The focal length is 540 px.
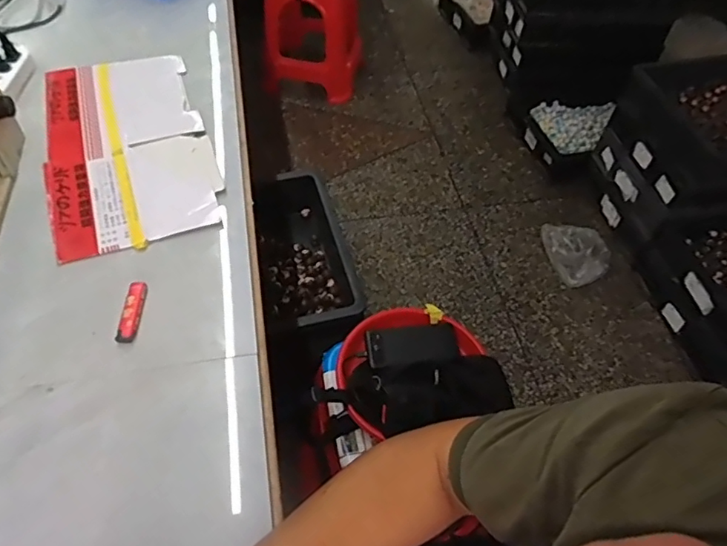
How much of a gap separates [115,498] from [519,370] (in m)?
1.113

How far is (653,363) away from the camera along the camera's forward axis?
4.645 ft

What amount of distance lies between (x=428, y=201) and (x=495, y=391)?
3.266 ft

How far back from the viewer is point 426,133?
1962mm

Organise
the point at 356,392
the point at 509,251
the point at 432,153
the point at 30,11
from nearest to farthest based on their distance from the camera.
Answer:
the point at 356,392 → the point at 30,11 → the point at 509,251 → the point at 432,153

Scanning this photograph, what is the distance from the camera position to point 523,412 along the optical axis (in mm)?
441

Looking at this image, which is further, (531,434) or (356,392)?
(356,392)

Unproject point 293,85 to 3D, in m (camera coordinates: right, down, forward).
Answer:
(-0.262, -0.701, 2.032)

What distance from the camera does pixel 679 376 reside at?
4.601 ft

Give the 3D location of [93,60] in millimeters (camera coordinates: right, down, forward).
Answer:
(-459, -361, 922)

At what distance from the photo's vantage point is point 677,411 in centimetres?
29.5

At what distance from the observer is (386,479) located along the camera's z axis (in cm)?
47.6

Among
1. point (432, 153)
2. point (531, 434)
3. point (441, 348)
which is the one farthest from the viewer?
point (432, 153)

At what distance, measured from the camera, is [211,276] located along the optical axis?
0.666 metres

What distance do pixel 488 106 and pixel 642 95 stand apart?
0.686 metres

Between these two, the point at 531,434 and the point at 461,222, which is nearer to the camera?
the point at 531,434

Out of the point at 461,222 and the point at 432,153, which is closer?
the point at 461,222

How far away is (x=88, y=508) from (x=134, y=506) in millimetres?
40

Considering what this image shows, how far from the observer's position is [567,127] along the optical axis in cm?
191.0

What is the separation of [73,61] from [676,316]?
4.918 ft

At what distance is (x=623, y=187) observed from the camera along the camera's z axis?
160.9 centimetres

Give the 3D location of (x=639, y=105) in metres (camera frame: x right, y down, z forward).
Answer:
(0.727, -0.441, 1.433)

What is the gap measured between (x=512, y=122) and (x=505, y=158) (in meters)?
0.160
